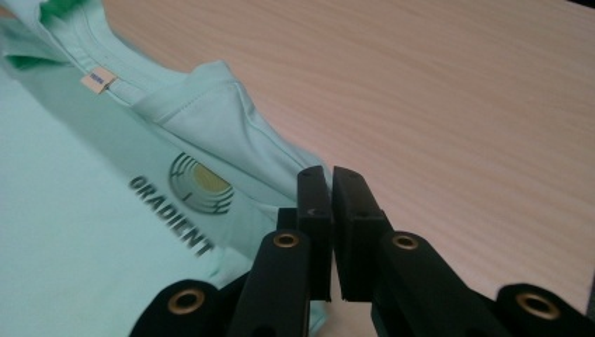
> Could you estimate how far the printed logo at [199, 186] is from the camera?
Around 16.7 centimetres.
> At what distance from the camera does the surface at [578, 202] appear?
Around 17.2 centimetres.
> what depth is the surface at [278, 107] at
Around 20.8 centimetres.
